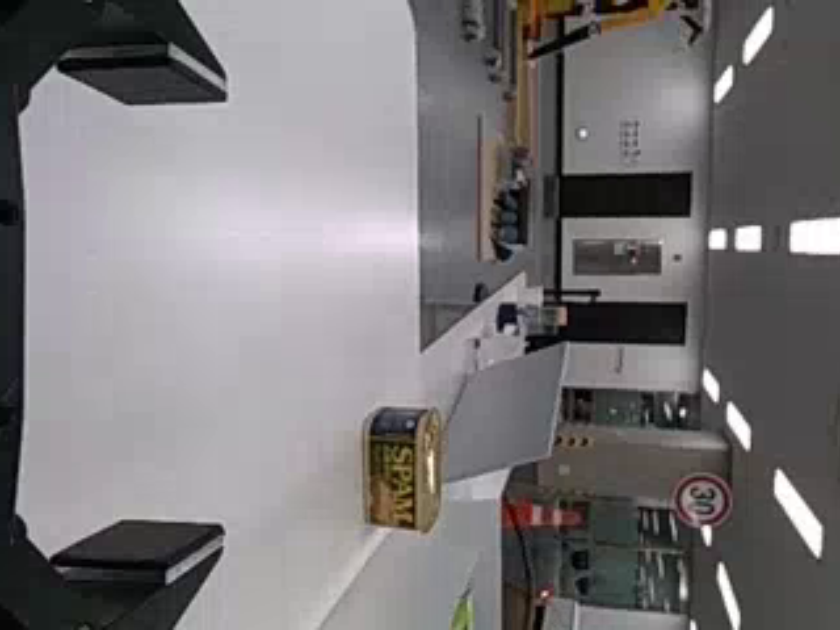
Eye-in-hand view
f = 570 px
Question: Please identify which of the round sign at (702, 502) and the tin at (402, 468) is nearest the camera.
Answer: the tin

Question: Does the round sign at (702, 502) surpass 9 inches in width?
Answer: yes

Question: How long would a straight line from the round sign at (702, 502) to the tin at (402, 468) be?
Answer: 4.764 metres

